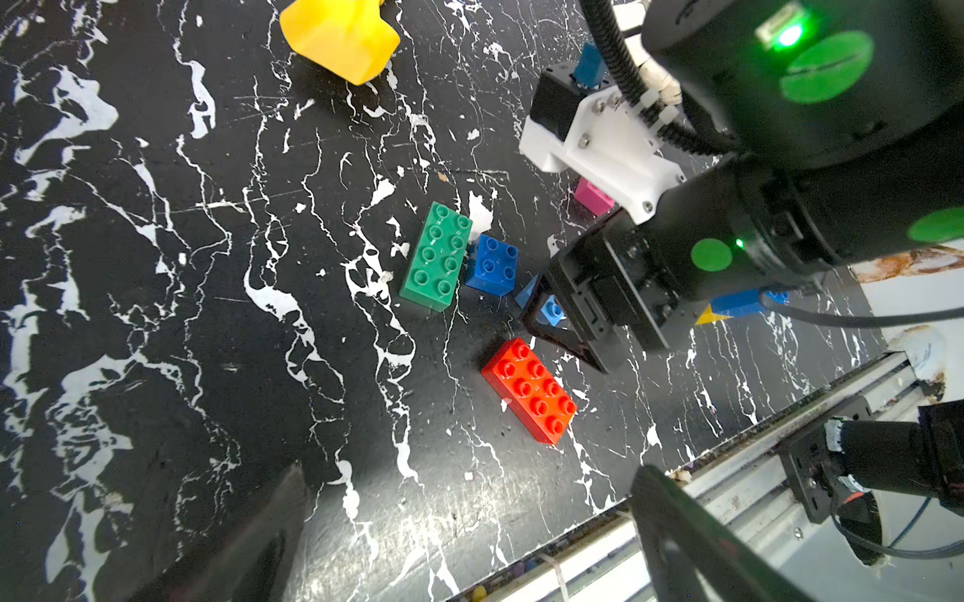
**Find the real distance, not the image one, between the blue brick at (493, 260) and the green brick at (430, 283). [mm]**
51 millimeters

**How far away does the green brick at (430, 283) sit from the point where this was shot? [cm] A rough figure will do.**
21 centimeters

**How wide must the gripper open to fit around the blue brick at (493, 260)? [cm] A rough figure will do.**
3 centimeters

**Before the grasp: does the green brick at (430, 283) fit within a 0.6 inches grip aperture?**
nope

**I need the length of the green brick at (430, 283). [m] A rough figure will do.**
0.06 meters

